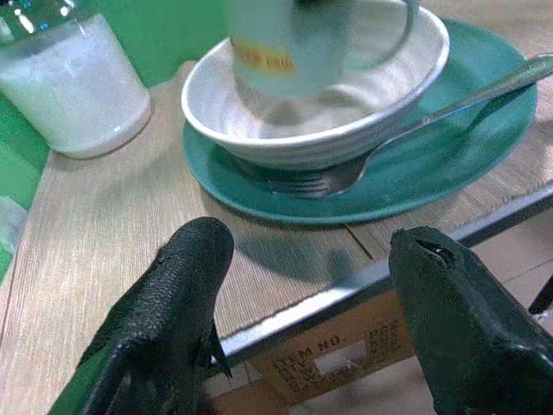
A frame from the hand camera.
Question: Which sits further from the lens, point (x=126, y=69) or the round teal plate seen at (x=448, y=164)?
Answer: point (x=126, y=69)

